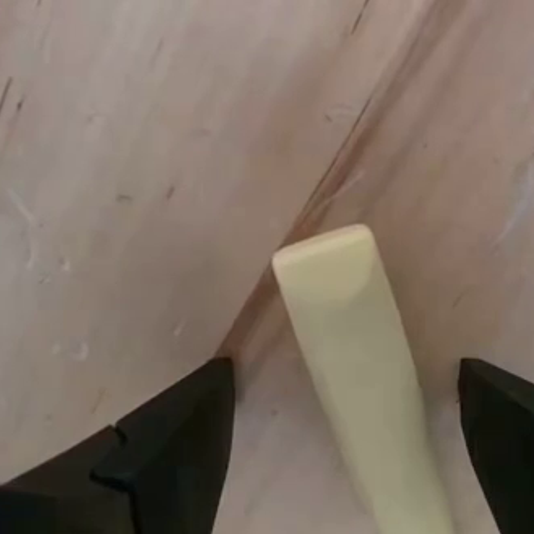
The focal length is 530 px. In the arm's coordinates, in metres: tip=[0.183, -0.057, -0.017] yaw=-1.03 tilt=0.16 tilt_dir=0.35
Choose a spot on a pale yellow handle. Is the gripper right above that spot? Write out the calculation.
Pale yellow handle: at (362, 388)
Going straight down, the gripper lands at: (349, 386)
Offset right in the image ≈ 0.002 m
Offset up in the image ≈ 0.003 m
Image right, in the arm's axes = (cos(yaw), sin(yaw)) = (cos(-1.03), sin(-1.03)) = (0.515, -0.857)
Image up, in the arm's axes = (-sin(yaw), cos(yaw)) = (0.857, 0.515)
Move = offset right × image right + offset up × image up = 0.002 × (0.515, -0.857) + 0.003 × (0.857, 0.515) = (0.004, 0.000) m
Target = tip + move = (0.183, -0.057) + (0.004, 0.000) = (0.187, -0.057) m
Length of the move = √(0.004² + 0.000²) = 0.004 m
Lined up (within 0.02 m)? 0.004 < 0.02, so yes
